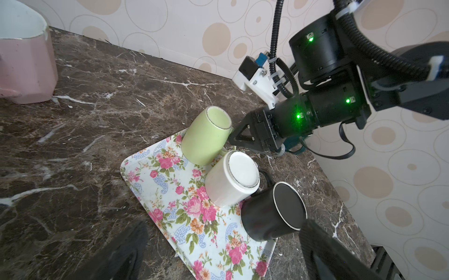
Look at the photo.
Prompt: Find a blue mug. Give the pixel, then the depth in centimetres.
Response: I don't see any blue mug in this image.

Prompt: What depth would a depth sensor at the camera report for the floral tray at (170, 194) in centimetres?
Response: 28.0 centimeters

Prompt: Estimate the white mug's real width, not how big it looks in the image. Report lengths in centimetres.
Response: 11.0 centimeters

